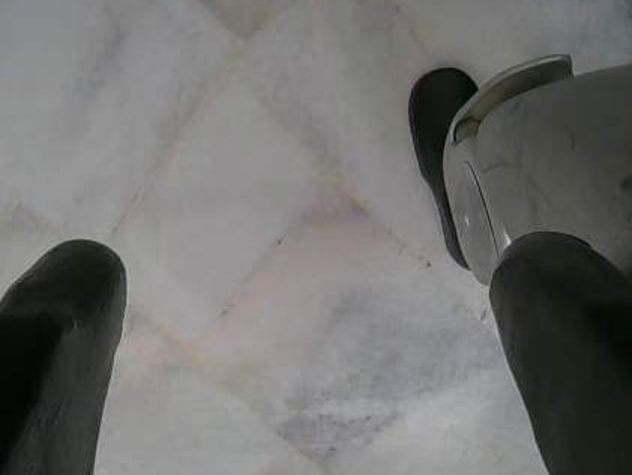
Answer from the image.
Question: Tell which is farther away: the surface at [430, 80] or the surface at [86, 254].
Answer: surface at [430, 80]

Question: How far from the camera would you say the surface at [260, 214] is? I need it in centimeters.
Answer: 59.3

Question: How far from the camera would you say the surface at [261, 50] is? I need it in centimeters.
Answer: 55.8

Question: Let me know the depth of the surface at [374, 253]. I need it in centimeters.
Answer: 59.7

